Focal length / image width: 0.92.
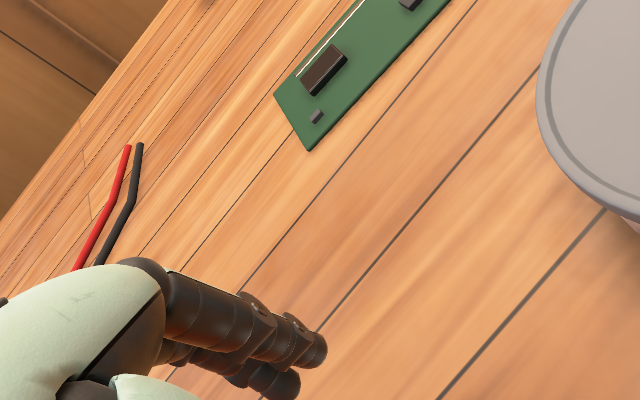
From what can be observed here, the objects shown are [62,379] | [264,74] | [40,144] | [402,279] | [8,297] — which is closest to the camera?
[62,379]

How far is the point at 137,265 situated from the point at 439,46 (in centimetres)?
36.6

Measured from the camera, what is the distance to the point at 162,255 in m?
0.592

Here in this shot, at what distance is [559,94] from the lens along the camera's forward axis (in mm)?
259

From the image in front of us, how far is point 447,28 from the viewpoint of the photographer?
1.454 ft

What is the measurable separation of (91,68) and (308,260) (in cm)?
128.6

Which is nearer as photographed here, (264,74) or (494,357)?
(494,357)

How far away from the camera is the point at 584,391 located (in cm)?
24.1

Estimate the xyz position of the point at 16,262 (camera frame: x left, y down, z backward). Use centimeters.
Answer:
(50.1, 10.3, -97.6)

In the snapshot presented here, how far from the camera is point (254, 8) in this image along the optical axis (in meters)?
0.784

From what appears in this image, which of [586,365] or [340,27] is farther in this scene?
[340,27]

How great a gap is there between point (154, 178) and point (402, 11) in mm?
377

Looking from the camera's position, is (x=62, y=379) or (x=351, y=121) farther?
(x=351, y=121)

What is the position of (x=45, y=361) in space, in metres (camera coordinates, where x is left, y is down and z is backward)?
(0.034, 0.020, -0.073)

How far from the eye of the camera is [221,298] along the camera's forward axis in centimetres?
13.6

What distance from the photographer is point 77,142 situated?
1111mm

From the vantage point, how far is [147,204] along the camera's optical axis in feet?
2.272

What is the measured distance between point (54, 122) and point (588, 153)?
4.998 feet

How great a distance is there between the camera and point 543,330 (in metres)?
0.267

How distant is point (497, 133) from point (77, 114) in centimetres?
140.7

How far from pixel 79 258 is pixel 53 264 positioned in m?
0.120

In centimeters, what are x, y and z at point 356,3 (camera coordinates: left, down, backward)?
(-3.5, -18.7, -56.3)

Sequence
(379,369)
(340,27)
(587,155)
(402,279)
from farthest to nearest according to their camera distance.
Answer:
(340,27), (402,279), (379,369), (587,155)
